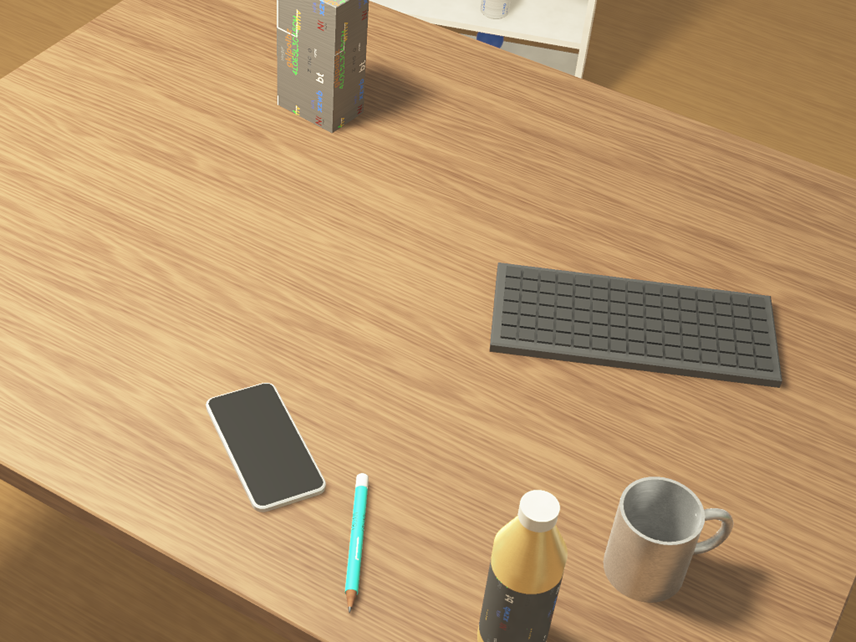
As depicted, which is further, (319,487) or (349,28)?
(349,28)

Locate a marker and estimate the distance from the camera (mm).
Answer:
[356,539], 1159 mm

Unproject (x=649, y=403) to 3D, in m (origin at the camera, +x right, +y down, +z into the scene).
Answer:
(0.224, 0.083, 1.322)

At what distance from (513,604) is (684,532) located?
0.686 ft

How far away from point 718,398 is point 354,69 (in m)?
0.60

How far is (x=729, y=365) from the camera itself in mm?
1348

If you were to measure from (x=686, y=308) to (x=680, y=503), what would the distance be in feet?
1.03

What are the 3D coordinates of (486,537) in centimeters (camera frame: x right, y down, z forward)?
(5.3, 19.6, 118.6)

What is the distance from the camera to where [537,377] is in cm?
133.6

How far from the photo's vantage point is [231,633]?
2000 mm

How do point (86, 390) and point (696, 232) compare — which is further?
point (696, 232)

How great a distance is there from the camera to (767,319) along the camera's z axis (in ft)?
4.61

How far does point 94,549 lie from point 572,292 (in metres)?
1.05

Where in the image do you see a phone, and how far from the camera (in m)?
[265, 447], 1.231 m

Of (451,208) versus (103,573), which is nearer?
(451,208)

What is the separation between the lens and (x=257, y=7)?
1808mm

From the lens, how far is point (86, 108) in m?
1.61

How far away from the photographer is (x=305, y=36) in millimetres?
1546

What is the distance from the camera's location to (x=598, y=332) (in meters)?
1.37
